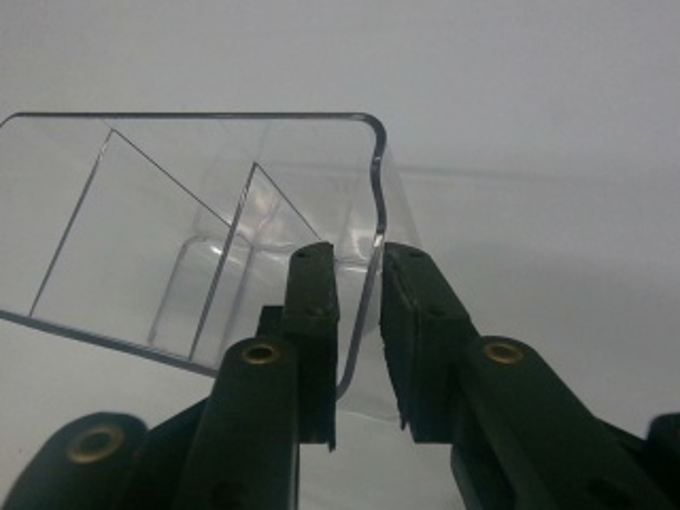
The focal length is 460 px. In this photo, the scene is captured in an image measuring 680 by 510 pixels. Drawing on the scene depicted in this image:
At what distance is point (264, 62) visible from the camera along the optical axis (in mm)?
263

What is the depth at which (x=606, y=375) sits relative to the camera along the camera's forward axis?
16.1 cm

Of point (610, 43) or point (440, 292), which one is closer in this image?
point (440, 292)

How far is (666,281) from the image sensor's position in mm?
166

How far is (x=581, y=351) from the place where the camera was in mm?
165

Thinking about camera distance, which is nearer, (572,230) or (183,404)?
(572,230)

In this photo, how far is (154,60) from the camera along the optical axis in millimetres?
296

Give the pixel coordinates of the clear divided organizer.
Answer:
[154,228]

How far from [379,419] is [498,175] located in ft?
0.36

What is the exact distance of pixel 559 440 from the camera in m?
0.06

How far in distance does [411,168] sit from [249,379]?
162mm

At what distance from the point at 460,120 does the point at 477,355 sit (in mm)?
163

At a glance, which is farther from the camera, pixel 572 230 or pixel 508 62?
pixel 508 62

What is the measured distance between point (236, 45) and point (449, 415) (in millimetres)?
263

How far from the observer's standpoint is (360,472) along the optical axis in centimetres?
17.1

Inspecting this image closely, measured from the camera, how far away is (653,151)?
18.2 centimetres

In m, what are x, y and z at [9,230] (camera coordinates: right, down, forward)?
(-0.206, -0.015, 0.275)

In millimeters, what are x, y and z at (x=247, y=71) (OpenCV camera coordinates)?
(-54, -107, 265)
